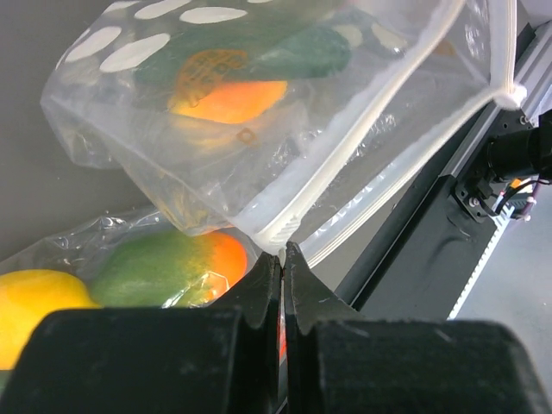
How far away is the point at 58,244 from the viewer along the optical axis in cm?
27.0

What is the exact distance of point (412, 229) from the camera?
427 mm

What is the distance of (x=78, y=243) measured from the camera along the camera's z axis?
0.27 m

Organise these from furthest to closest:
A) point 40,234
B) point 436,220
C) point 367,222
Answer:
point 436,220 → point 367,222 → point 40,234

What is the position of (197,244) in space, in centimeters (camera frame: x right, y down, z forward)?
(-6.9, 3.0, 27.8)

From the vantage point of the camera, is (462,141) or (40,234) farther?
(462,141)

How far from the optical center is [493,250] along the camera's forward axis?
0.48m

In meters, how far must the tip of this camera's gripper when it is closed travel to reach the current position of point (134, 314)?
0.12

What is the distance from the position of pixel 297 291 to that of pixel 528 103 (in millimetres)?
618

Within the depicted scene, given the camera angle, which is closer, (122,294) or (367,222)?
(122,294)

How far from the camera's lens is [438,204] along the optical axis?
44.2 centimetres

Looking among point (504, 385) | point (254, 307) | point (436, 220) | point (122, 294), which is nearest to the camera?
point (504, 385)

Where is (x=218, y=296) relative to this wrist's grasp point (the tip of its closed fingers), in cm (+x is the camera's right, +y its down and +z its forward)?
(-4.9, 5.0, 11.4)

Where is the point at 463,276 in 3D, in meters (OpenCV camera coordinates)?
(0.248, 0.093, 0.452)

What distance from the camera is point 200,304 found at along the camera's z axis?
0.26 metres

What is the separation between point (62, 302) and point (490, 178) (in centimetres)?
51.0

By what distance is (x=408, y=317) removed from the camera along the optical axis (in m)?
0.41

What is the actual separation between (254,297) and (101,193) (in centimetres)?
24.9

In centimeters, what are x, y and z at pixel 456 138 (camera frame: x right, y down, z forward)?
(25.2, -9.9, 47.8)

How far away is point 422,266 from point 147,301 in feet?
1.09

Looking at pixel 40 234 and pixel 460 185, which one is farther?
pixel 460 185

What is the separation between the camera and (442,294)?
1.428ft

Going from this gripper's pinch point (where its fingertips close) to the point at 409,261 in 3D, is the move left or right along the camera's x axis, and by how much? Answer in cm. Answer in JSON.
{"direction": "right", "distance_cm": 16.0}

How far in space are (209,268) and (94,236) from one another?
103 mm

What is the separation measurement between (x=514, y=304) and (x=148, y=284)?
51.9 cm

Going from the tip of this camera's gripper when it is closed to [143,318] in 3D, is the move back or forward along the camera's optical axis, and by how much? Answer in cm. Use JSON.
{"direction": "back", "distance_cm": 11.5}

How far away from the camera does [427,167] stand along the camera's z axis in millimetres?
449
